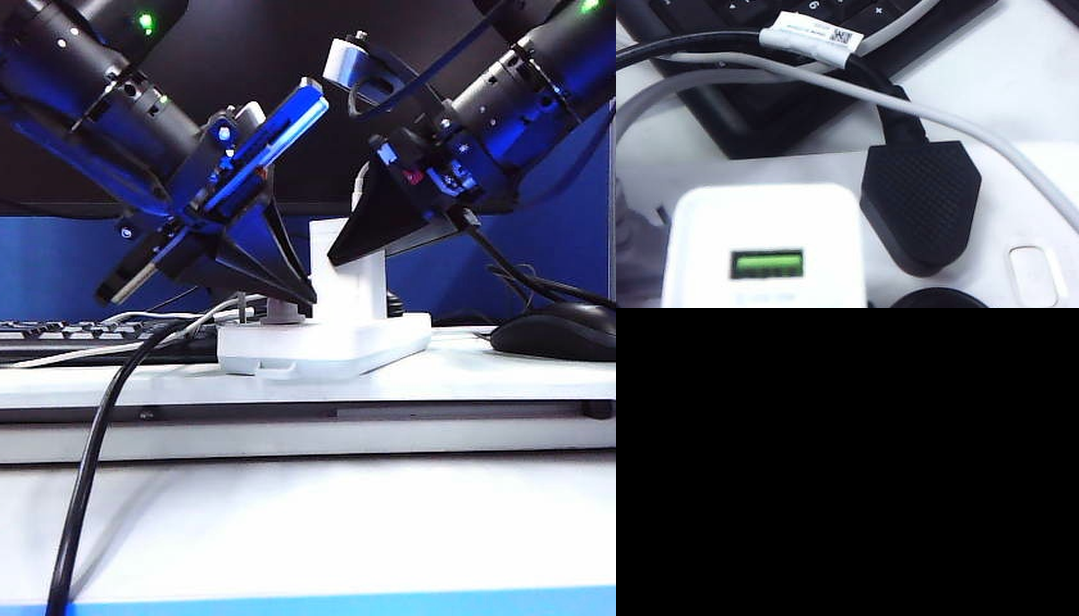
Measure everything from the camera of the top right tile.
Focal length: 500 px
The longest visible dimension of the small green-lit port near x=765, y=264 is 1.2 cm.
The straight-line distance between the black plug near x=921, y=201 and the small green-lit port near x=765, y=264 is 6.8 cm.
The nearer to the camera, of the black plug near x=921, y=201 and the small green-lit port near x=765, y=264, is the small green-lit port.
